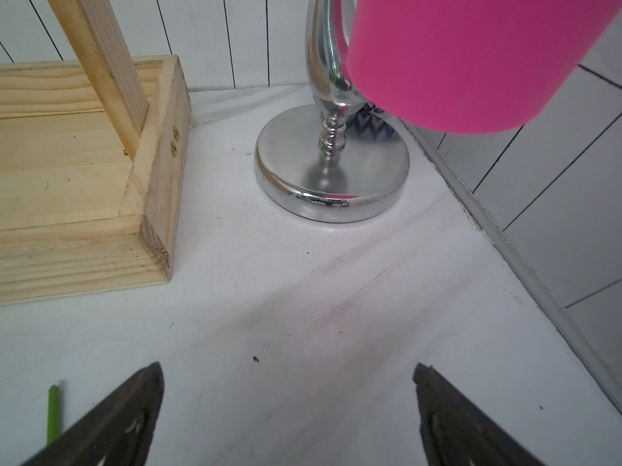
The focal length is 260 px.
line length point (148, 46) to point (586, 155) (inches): 19
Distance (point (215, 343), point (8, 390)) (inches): 5
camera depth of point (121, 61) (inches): 7
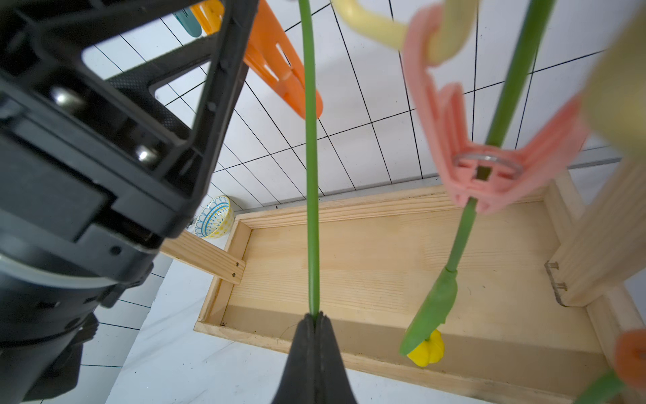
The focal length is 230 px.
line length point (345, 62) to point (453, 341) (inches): 14
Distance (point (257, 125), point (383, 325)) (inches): 14
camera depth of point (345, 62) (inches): 11
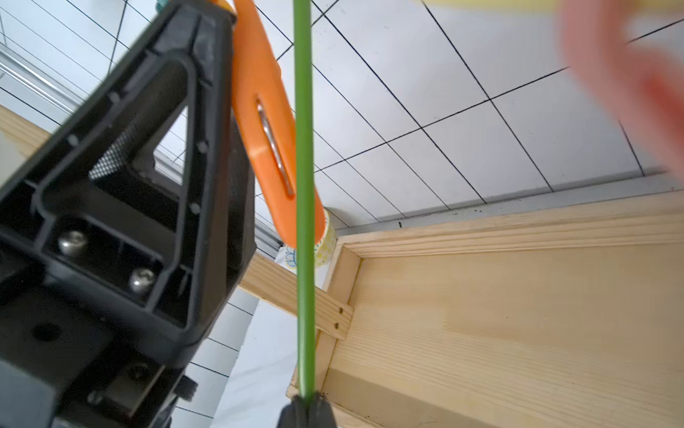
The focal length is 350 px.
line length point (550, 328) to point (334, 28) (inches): 13
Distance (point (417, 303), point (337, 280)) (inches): 5
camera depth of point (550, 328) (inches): 13
